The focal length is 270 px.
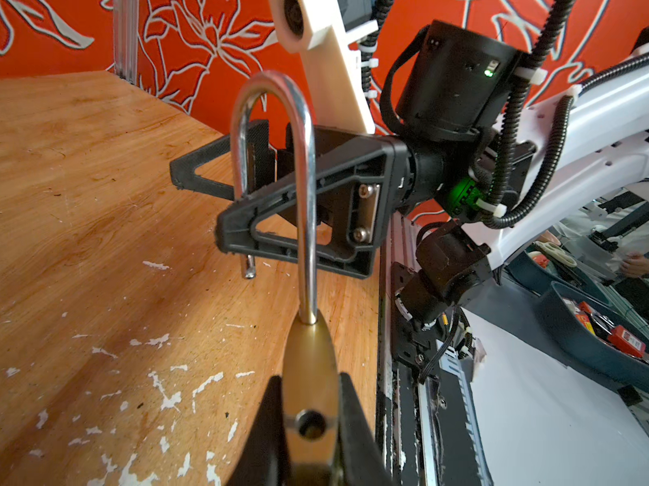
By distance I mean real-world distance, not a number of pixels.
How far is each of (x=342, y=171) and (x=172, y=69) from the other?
73.1cm

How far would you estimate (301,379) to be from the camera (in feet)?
0.25

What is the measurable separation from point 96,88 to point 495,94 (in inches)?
26.82

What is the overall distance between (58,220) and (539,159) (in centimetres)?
49.2

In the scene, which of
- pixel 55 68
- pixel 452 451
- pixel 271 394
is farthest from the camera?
pixel 55 68

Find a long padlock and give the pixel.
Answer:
(308,378)

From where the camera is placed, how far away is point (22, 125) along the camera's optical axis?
36.1 cm

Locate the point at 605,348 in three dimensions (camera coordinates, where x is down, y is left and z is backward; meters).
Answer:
(0.180, -0.513, -0.542)

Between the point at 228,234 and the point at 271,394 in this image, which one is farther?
the point at 228,234

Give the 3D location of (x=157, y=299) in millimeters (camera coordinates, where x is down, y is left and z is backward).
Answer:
(57, 180, -283)

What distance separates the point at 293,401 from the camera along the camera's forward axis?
2.79 inches

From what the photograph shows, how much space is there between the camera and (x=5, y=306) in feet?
0.72

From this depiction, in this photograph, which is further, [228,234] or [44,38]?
[44,38]

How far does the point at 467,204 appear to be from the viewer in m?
0.23

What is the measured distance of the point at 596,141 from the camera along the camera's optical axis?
261mm

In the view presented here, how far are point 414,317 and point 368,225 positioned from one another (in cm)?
33.1

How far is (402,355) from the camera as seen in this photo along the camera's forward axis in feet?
1.24

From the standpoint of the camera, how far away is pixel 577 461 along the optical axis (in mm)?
395
